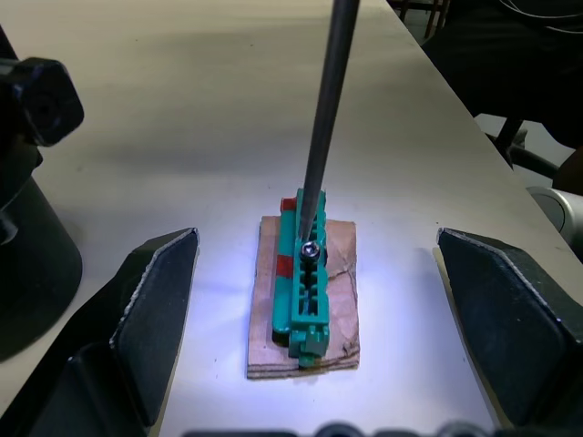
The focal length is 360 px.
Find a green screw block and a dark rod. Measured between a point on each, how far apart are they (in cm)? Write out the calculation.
Green screw block: at (301, 320), depth ≈ 7.7 cm
Dark rod: at (337, 56), depth ≈ 5.5 cm
Difference across the image ≈ 4.7 cm
Depth difference = 7.7 - 5.5 = 2.2 cm
Straight-line distance = √(difference across the image² + depth difference²) = √(4.7² + 2.2²) = 5.2 cm
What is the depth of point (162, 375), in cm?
7.4
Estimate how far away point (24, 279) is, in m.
0.08
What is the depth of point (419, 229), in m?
0.12
